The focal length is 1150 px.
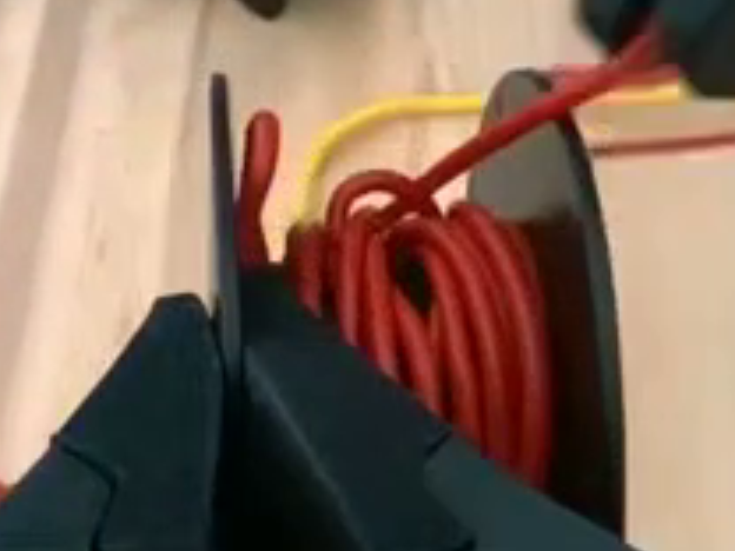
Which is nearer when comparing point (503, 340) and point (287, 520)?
point (287, 520)

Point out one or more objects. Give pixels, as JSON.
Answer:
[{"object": "red cord spool", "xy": [439, 309]}]

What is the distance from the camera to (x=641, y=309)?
0.923 ft

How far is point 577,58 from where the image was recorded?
31.7 cm

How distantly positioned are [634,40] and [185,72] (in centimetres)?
32.0

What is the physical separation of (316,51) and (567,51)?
0.278ft

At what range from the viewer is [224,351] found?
0.296 feet

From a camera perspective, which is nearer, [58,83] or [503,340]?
[503,340]

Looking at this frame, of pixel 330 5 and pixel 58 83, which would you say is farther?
pixel 58 83

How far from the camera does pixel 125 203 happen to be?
38.4cm

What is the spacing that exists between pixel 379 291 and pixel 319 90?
257 mm

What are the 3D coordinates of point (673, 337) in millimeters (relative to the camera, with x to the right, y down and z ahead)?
(65, 13, 275)

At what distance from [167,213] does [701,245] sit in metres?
0.17

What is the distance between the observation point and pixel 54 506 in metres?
0.06

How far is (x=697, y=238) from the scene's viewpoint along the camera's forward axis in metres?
0.28

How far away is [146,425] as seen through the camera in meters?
0.07

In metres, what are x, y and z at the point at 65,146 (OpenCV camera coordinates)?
(-0.112, -0.047, 0.413)

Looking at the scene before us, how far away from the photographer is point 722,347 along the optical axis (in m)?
0.27
